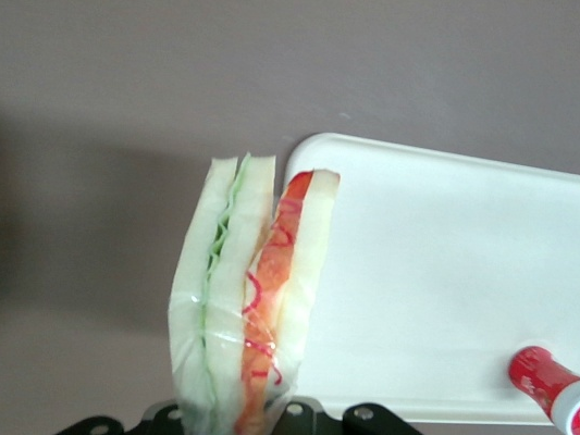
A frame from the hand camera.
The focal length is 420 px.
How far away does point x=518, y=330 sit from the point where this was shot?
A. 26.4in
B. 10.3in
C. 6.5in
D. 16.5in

D.

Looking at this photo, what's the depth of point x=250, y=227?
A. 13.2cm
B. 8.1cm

A.

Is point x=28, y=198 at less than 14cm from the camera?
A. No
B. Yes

A.

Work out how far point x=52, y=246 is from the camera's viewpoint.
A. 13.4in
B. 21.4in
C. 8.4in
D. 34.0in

A.

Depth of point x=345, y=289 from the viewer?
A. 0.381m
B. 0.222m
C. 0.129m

A.

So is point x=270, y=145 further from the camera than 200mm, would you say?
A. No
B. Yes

B.

